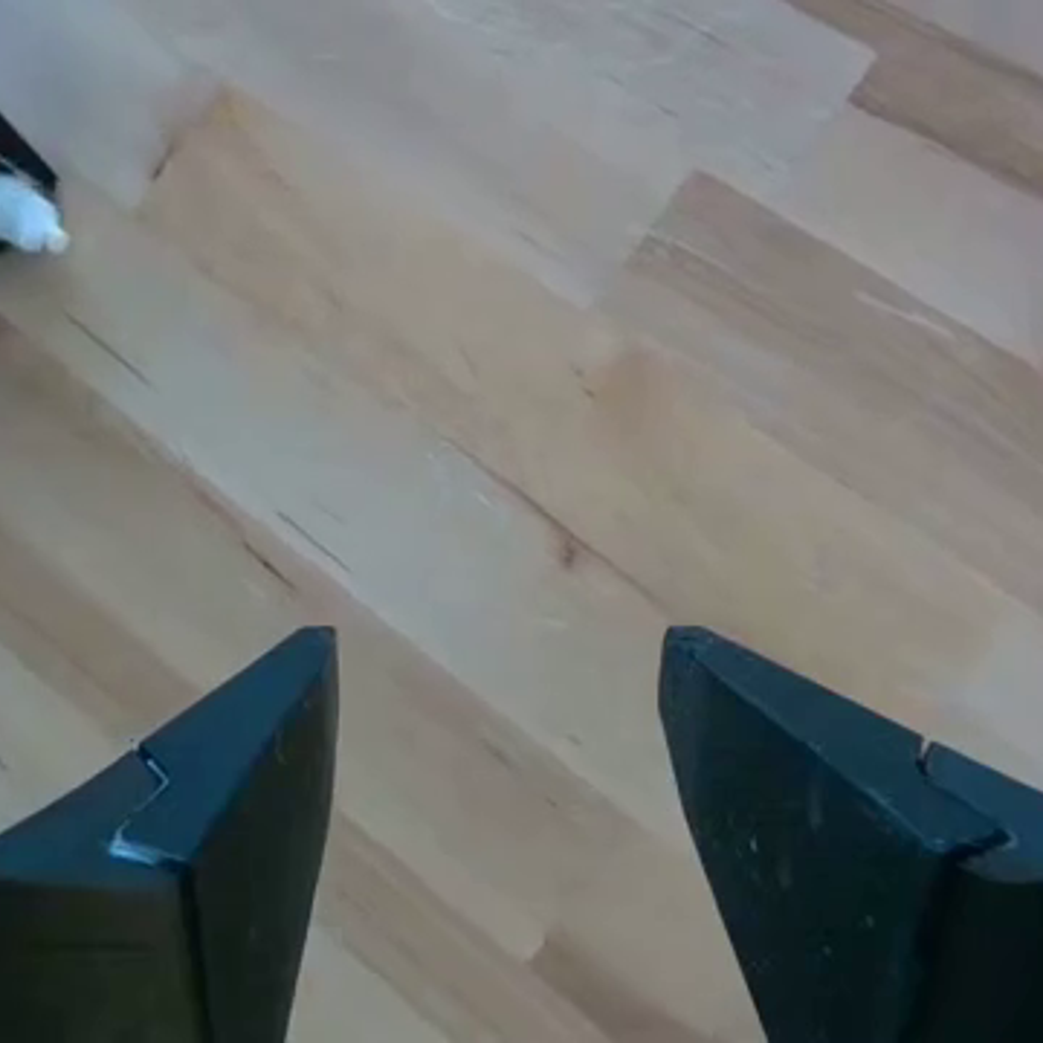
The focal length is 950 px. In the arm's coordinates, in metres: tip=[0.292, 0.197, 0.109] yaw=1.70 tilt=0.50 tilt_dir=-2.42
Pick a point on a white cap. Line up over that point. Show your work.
White cap: pixel (18, 215)
Going straight down, the gripper lands at: (625, 623)
Gap right in the image ≈ -0.158 m
Gap up in the image ≈ 0.107 m
Image right, in the arm's axes = (cos(yaw), sin(yaw)) = (cos(1.70), sin(1.70)) = (-0.129, 0.992)
Image up, in the arm's axes = (-sin(yaw), cos(yaw)) = (-0.992, -0.129)
Move = gap right × image right + gap up × image up = -0.158 × (-0.129, 0.992) + 0.107 × (-0.992, -0.129) = (-0.086, -0.171) m
Goal = tip + move = (0.292, 0.197) + (-0.086, -0.171) = (0.206, 0.026) m
Distance to move = √((-0.086)² + (-0.171)²) = 0.191 m
Lined up already (within 0.02 m)? 0.191 ≥ 0.02, so no
